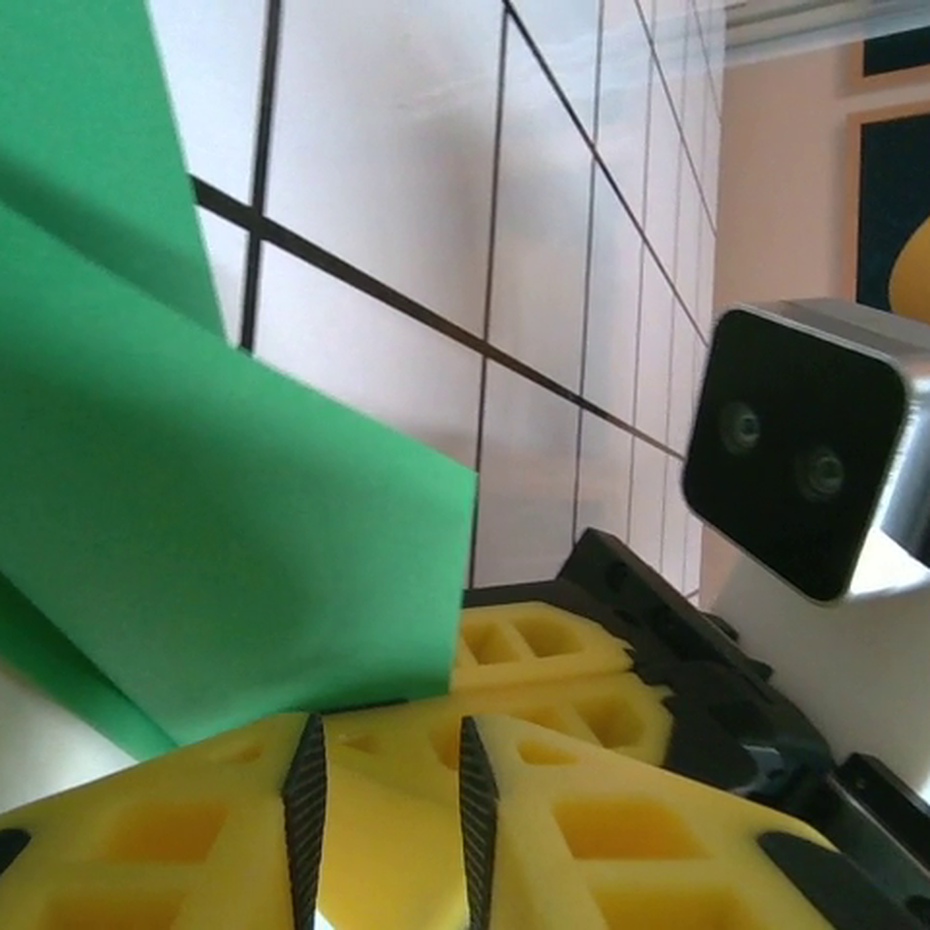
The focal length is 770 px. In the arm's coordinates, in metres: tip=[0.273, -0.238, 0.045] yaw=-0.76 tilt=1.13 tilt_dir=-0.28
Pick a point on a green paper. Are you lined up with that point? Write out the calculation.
Green paper: pixel (250, 551)
Going straight down, the gripper lands at: (209, 709)
Gap right in the image ≈ -0.006 m, after correcting for the viewing angle (in raw pixels, the point is right of the landing spot)
Gap up in the image ≈ 0.023 m
Image right, in the arm's axes = (cos(yaw), sin(yaw)) = (cos(-0.76), sin(-0.76)) = (0.725, -0.689)
Image up, in the arm's axes = (-sin(yaw), cos(yaw)) = (0.689, 0.725)
Move = gap right · image right + gap up · image up = -0.006 · (0.725, -0.689) + 0.023 · (0.689, 0.725) = (0.011, 0.021) m
Target = tip + move = (0.273, -0.238) + (0.011, 0.021) = (0.284, -0.217) m
Length of the move = √(0.011² + 0.021²) = 0.024 m
Lined up (within 0.02 m)? 0.024 ≥ 0.02, so no
